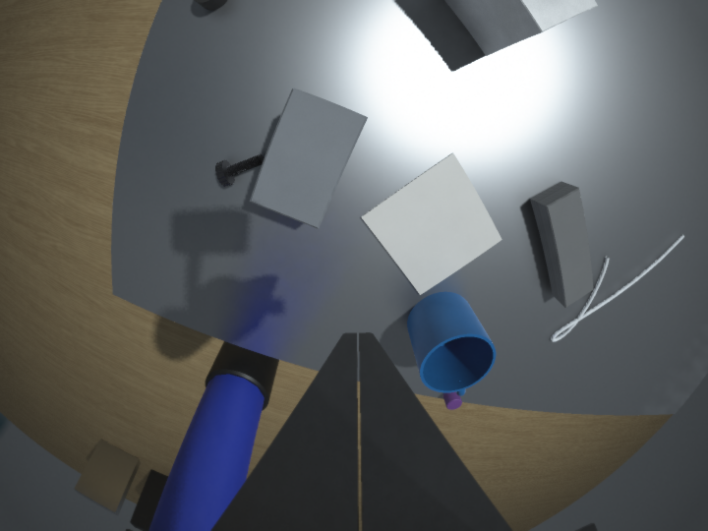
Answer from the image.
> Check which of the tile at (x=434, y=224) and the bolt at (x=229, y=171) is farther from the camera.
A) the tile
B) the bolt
A
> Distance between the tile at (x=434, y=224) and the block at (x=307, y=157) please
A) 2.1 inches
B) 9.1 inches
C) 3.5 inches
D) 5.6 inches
D
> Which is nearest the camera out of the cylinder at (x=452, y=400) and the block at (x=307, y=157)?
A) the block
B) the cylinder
A
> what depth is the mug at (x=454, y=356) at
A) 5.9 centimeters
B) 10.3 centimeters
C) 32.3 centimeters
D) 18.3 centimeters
C
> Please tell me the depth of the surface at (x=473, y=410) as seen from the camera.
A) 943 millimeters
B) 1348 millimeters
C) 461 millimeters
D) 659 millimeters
B
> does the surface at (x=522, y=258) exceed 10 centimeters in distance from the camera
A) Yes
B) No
A
